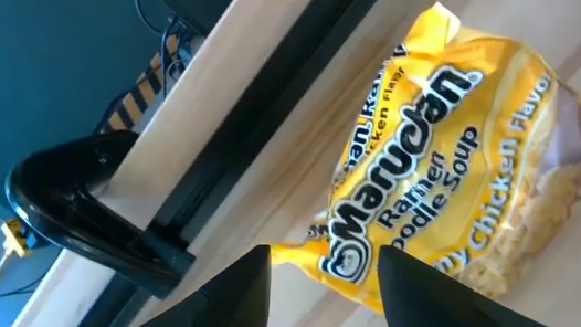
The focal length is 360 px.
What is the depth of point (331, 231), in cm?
12.9
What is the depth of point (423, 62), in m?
0.124
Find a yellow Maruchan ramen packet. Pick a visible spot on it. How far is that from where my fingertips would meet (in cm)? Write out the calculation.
Where the fingertips would meet: at (330, 263), depth ≈ 11.0 cm
Yellow Maruchan ramen packet: at (479, 151), depth ≈ 12.9 cm
Ahead = object depth - fingertip depth = 12.9 - 11.0 = 1.9 cm
Right of the fingertips ≈ 5.6 cm
Down from the fingertips ≈ -3.7 cm
Total distance = √(ahead² + right² + down²) = √(1.9² + 5.6² + (-3.7)²) = 7.0 cm
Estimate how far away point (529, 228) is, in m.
0.142
